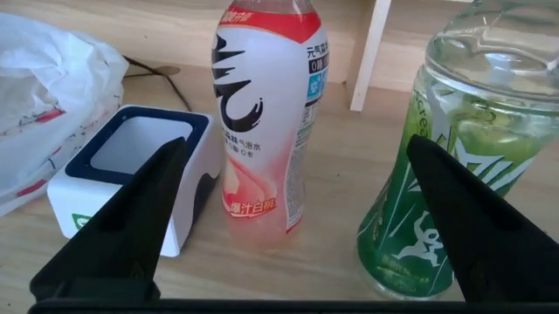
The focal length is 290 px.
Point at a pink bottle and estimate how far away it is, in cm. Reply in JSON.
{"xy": [263, 131], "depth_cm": 15.8}
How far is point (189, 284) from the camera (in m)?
0.207
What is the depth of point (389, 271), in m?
0.187
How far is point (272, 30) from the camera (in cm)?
13.5
